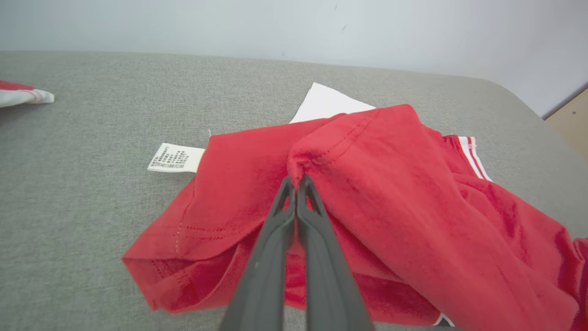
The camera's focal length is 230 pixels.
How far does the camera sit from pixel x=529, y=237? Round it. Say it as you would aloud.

seven inches

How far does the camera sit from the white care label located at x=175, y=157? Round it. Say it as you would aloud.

seven inches

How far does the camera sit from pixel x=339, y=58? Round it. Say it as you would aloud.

twenty inches

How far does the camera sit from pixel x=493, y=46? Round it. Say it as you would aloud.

twenty-three inches

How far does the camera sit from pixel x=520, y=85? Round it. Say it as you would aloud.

thirty inches

